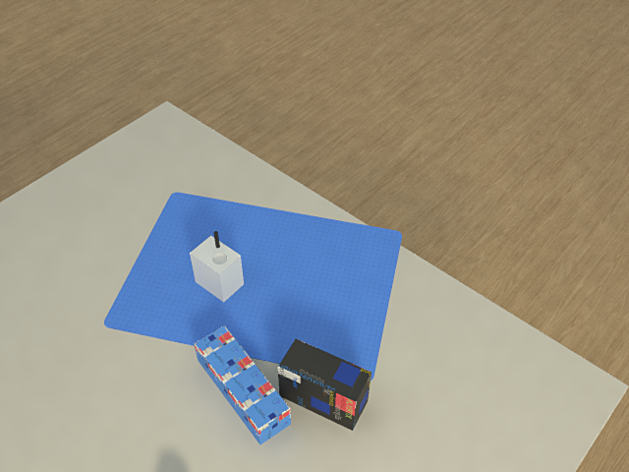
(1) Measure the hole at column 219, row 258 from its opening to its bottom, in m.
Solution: Approx. 0.007m
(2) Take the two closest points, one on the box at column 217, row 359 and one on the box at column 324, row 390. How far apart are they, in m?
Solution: Approx. 0.013m
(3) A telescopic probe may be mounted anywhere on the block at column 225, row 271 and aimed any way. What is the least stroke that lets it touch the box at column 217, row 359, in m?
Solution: Approx. 0.080m
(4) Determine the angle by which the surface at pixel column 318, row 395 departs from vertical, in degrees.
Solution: Approx. 0 degrees
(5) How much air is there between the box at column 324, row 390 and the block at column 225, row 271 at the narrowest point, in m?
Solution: Approx. 0.176m
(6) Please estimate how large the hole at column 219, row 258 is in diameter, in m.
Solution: Approx. 0.024m
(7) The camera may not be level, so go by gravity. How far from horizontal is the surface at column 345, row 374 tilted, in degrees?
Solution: Approx. 0 degrees
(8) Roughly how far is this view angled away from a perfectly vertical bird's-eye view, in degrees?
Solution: Approx. 42 degrees
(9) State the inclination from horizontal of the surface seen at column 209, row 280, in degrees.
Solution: Approx. 90 degrees
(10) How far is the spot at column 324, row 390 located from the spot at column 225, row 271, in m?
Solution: Approx. 0.268m
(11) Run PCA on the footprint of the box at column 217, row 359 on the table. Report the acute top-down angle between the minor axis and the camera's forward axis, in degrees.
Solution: Approx. 53 degrees
